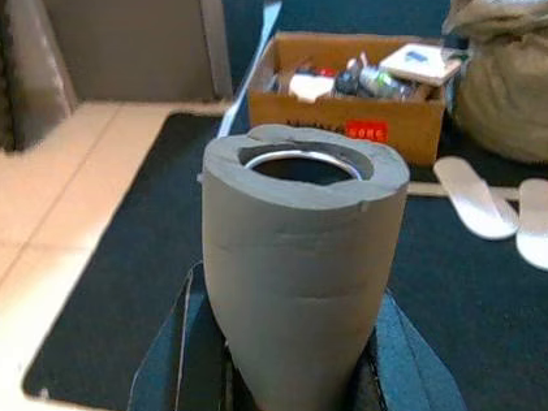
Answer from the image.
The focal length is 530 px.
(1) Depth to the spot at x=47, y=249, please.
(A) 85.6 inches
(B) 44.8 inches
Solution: B
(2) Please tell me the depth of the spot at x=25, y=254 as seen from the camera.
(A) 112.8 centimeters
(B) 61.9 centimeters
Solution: A
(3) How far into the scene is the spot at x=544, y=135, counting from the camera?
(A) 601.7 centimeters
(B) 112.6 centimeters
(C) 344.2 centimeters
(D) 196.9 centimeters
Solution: B
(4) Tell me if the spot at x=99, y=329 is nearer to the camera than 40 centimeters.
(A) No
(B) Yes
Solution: A
